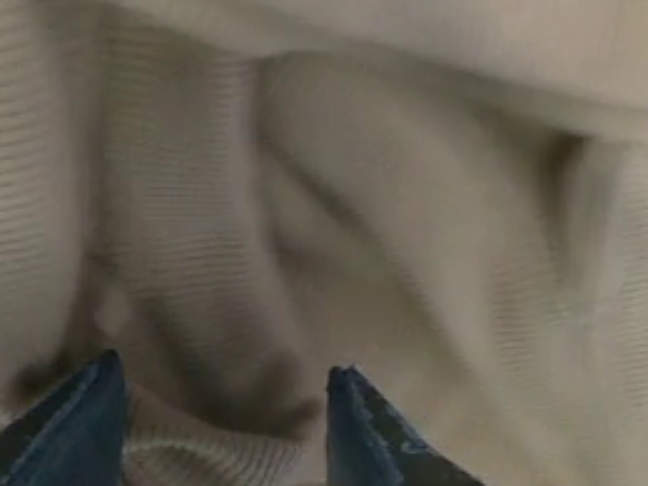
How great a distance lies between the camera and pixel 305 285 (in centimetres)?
15.5

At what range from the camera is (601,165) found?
5.56 inches

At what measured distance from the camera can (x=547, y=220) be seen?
0.501 feet

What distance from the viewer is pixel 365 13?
0.103 meters

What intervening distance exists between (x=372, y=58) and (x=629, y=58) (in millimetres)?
31

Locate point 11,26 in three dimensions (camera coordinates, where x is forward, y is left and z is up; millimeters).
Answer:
(102, 33, 23)

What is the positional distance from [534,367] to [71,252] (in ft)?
0.268

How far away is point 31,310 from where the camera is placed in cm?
12.3

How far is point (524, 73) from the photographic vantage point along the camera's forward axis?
4.52 inches

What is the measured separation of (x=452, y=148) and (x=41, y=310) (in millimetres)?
62

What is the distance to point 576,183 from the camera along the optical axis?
0.478 feet

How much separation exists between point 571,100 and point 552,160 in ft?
0.092

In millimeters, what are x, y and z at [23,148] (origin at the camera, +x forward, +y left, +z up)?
(110, 34, 11)

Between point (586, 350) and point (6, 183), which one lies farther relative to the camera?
point (586, 350)

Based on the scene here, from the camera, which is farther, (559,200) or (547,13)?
(559,200)

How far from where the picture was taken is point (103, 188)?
0.128m

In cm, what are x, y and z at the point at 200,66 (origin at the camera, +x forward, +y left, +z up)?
(12.4, 1.6, 2.2)

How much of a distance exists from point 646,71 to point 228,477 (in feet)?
0.276

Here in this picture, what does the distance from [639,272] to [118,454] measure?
8.2 cm

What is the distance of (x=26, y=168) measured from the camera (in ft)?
0.364
